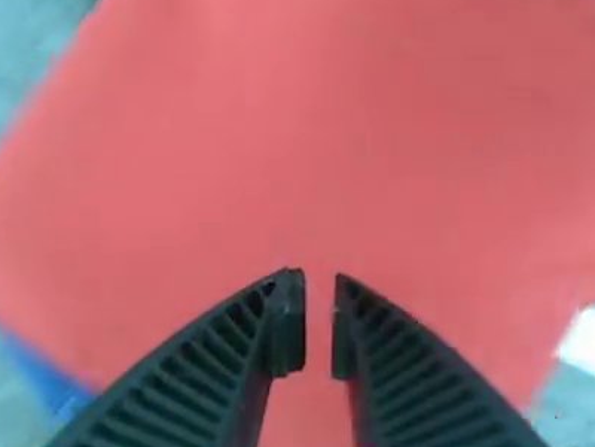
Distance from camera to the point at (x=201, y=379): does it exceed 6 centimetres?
Yep

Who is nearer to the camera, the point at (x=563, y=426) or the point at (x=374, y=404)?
point at (x=374, y=404)

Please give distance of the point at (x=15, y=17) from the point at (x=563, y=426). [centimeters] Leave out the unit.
27.8

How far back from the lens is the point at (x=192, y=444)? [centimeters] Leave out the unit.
9.0

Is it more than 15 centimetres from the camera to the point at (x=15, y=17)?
Yep

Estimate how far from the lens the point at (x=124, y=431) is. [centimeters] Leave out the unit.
9.1

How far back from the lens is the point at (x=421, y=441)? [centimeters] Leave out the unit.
8.9

